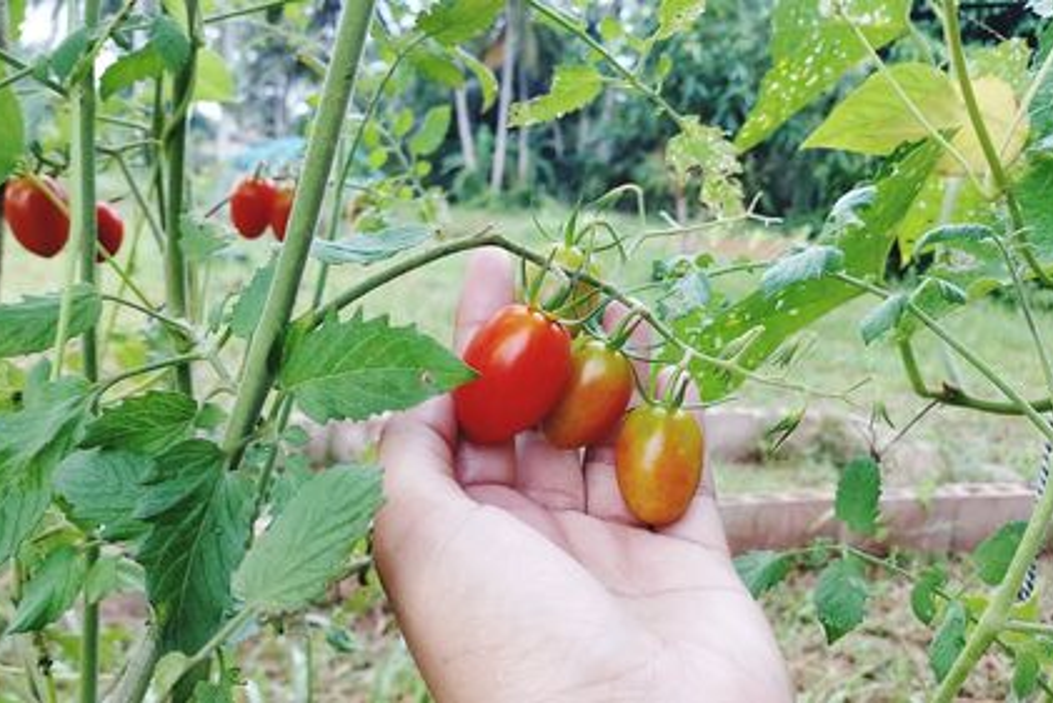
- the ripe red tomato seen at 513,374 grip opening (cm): 2.7
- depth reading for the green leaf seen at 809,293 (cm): 47.9
